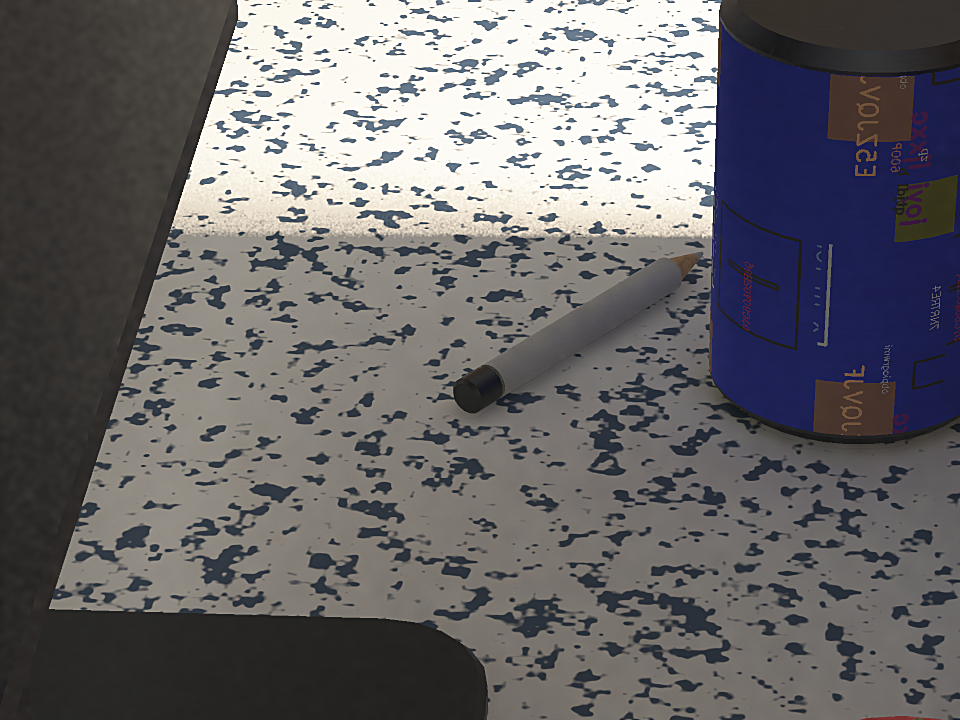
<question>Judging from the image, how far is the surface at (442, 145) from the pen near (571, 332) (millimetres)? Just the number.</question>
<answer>140</answer>
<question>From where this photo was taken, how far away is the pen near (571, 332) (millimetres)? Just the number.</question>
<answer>871</answer>
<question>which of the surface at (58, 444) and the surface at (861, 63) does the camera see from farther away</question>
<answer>surface at (861, 63)</answer>
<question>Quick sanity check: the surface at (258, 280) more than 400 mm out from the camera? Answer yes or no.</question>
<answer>yes</answer>
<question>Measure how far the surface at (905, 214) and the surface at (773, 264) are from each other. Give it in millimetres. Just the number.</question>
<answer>37</answer>
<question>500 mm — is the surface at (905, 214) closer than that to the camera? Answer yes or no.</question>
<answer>no</answer>
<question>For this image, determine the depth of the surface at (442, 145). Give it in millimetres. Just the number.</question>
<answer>993</answer>
